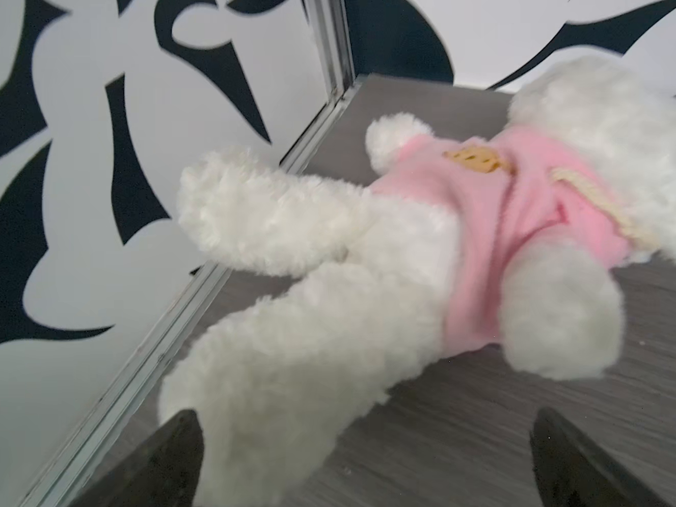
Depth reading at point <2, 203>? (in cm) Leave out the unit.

22.4

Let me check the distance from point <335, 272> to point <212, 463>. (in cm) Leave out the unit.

7.6

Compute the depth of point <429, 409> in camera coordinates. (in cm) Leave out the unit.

19.7

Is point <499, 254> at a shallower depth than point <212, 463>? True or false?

False

